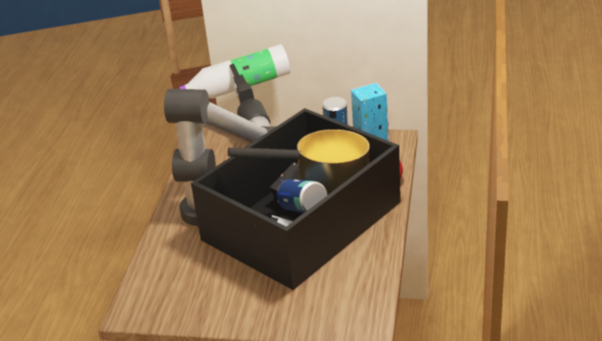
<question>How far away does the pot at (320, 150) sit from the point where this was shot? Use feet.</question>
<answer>8 ft</answer>
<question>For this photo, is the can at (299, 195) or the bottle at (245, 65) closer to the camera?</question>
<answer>the can</answer>
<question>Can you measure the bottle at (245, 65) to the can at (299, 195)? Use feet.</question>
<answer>2 ft</answer>
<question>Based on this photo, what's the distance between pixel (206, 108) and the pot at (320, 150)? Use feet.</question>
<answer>1 ft</answer>
